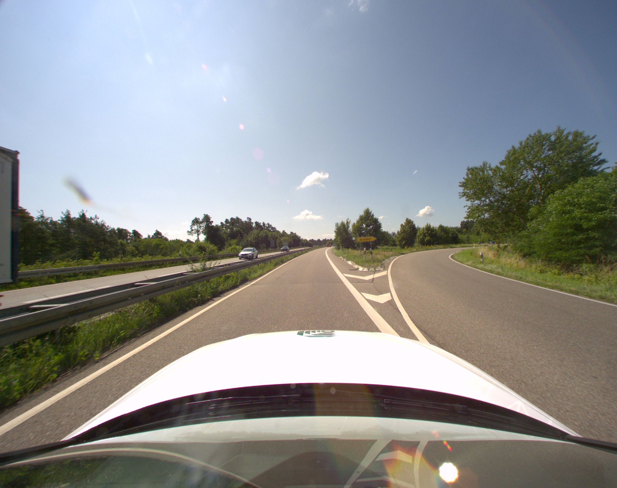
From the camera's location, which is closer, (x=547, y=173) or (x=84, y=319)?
(x=84, y=319)

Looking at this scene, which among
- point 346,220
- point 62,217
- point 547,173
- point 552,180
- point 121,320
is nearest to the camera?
point 121,320

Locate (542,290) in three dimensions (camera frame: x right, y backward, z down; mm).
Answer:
(7407, -7435, 1514)

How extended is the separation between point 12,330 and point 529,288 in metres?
12.0

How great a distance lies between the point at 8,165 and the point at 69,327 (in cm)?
503

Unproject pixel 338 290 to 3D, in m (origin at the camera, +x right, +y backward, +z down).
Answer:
(0.86, -7.86, 1.62)

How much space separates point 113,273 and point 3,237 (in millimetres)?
12020

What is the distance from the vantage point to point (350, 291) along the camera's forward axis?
25.2 feet

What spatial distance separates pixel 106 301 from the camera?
156 inches

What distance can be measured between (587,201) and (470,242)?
5866cm

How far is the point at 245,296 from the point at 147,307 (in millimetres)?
2664

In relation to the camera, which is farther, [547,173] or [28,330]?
[547,173]

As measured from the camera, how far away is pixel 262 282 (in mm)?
10382

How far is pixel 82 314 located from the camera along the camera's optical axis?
140 inches

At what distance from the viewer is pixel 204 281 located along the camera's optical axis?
741cm

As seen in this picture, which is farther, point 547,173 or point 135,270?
point 547,173

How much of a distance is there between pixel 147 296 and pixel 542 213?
2946 cm

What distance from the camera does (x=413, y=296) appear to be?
22.5 ft

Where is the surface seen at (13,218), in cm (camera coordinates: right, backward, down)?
(-701, -540, -56)

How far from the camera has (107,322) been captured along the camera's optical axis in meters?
4.24

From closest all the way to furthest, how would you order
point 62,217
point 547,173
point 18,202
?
point 18,202 < point 62,217 < point 547,173

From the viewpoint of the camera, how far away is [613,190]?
13.7 m

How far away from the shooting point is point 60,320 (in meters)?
3.26
